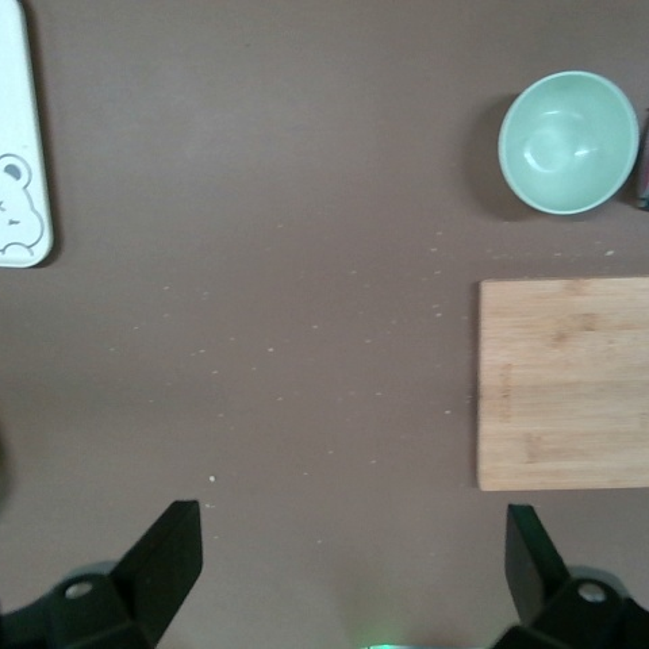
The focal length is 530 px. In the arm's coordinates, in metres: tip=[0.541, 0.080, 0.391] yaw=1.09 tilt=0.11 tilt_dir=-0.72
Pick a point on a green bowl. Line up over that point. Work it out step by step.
Green bowl: pixel (568, 142)
Spot straight below the gripper: (388, 300)
Error right in the image ≈ 0.173 m
Error up in the image ≈ 0.152 m
Image right, in the arm's axes = (cos(yaw), sin(yaw)) = (cos(1.09), sin(1.09)) = (0.462, 0.887)
Image up, in the arm's axes = (-sin(yaw), cos(yaw)) = (-0.887, 0.462)
Move = error right * image right + error up * image up = 0.173 * (0.462, 0.887) + 0.152 * (-0.887, 0.462) = (-0.055, 0.224) m
Target = tip + move = (0.541, 0.080) + (-0.055, 0.224) = (0.486, 0.304) m
Distance to move = sqrt((-0.055)^2 + 0.224^2) = 0.231 m
Lined up already (within 0.02 m)? 0.231 >= 0.02, so no
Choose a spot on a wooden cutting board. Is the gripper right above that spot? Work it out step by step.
Wooden cutting board: pixel (592, 361)
Spot straight below the gripper: (388, 300)
Error right in the image ≈ 0.212 m
Error up in the image ≈ -0.064 m
Image right, in the arm's axes = (cos(yaw), sin(yaw)) = (cos(1.09), sin(1.09)) = (0.462, 0.887)
Image up, in the arm's axes = (-sin(yaw), cos(yaw)) = (-0.887, 0.462)
Move = error right * image right + error up * image up = 0.212 * (0.462, 0.887) + (-0.064) * (-0.887, 0.462) = (0.155, 0.158) m
Target = tip + move = (0.541, 0.080) + (0.155, 0.158) = (0.696, 0.238) m
Distance to move = sqrt(0.155^2 + 0.158^2) = 0.221 m
Lined up (within 0.02 m)? 0.221 >= 0.02, so no
